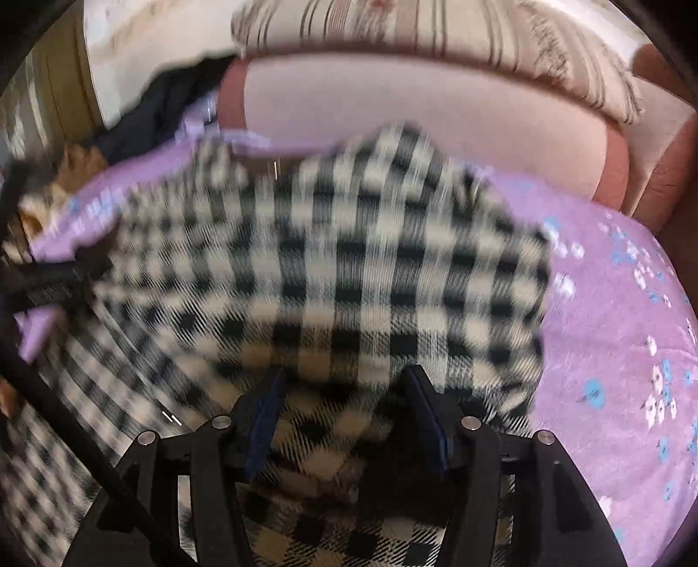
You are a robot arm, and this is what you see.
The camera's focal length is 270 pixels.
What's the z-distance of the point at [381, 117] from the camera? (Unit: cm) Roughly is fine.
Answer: 33
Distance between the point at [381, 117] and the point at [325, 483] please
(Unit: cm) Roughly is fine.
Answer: 43
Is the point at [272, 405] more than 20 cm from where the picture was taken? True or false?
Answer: false
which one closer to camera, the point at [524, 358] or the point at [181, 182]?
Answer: point at [524, 358]
